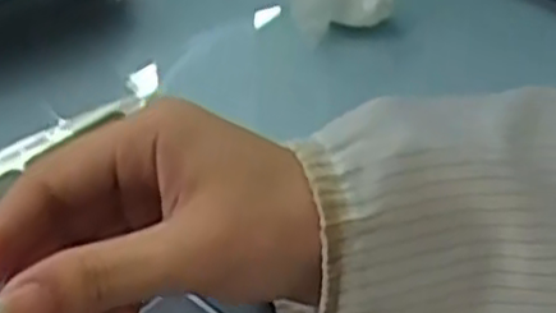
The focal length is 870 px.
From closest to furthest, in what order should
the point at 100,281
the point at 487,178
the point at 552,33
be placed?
the point at 100,281 < the point at 487,178 < the point at 552,33

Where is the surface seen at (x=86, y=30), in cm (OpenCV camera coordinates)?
(-11.1, -7.4, 51.3)

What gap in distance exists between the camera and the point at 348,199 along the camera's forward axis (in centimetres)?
26.9

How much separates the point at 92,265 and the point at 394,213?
0.092 metres

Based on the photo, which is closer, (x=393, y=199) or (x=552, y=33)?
(x=393, y=199)

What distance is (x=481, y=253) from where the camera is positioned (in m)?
0.288

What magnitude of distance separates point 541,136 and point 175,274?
0.139 metres

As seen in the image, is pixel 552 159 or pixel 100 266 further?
pixel 552 159

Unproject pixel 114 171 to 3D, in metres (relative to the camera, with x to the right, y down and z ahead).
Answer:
(-0.051, 0.005, 0.278)

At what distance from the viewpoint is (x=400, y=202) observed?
27.7cm

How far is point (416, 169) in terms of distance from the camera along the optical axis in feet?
0.916

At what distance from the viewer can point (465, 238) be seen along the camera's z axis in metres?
0.286

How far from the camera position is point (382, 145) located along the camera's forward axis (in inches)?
10.97

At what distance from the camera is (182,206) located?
273mm

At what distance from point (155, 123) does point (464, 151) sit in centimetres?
10.1

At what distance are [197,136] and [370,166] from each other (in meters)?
0.055

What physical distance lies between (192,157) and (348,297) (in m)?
0.065

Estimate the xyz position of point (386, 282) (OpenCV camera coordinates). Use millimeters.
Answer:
(34, 40, 274)

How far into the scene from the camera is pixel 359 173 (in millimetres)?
273

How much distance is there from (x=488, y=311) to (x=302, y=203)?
76 mm

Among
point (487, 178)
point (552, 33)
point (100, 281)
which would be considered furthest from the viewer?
point (552, 33)

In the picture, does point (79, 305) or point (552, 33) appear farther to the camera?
point (552, 33)

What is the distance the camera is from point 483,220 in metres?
0.287
